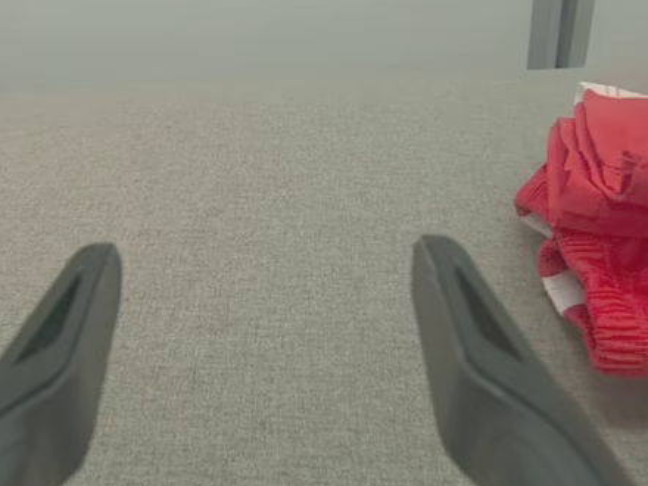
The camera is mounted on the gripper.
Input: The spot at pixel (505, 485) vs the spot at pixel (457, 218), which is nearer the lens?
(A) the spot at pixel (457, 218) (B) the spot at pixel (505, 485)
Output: B
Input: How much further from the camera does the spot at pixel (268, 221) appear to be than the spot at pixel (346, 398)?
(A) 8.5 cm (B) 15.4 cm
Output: A
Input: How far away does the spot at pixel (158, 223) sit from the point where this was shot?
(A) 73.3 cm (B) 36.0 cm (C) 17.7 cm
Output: B
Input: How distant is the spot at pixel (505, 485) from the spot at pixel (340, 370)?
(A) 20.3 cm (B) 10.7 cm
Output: A
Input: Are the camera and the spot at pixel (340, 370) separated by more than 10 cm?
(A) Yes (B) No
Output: A
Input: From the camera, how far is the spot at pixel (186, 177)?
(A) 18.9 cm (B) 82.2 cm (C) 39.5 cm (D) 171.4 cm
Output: C
